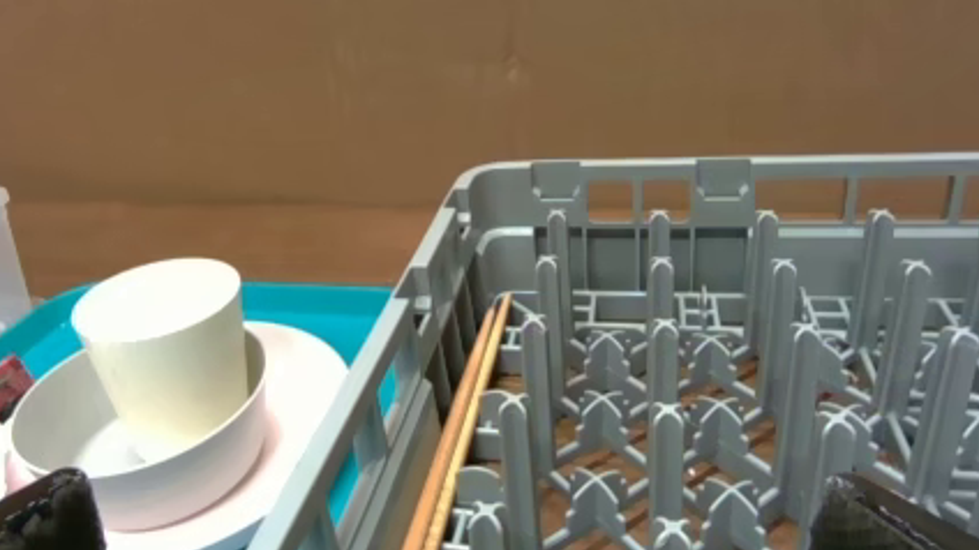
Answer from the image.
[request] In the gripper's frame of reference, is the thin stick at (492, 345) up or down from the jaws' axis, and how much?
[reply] Down: 154 millimetres
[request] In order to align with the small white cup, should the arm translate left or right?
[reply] Left
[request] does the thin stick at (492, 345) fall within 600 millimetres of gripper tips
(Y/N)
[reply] Y
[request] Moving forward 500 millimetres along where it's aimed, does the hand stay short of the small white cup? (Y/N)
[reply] N
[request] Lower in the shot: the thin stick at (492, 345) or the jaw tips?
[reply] The jaw tips
